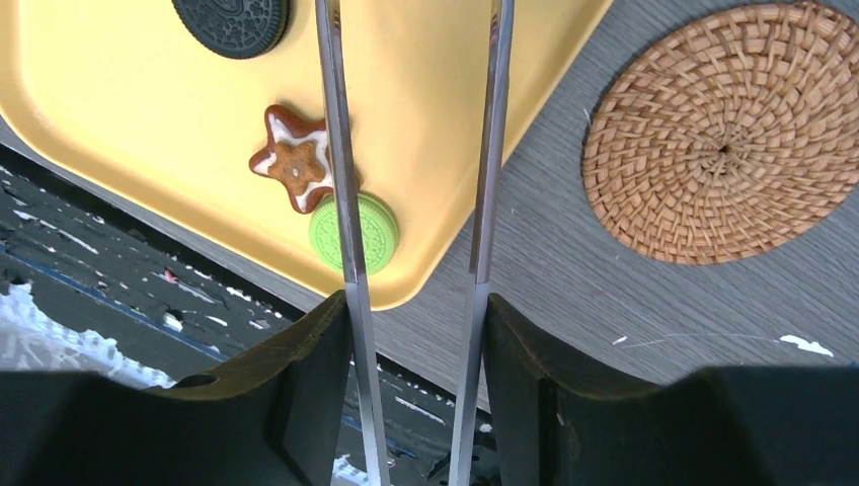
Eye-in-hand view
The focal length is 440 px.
### Which of left or right would make the claim 'the black round cookie @ (237, 25) isn't on the gripper's ___' a lie, judging by the camera view?
Left.

### With x counting up from the image's left edge, would assigning the green round cookie @ (380, 233)'s x to the black round cookie @ (237, 25) by mistake give an x that is too large or too small?
Too large.

### If paint floods the photo upward from the bottom, does the green round cookie @ (380, 233) stay clear of it longer than the black round cookie @ (237, 25)?
No.

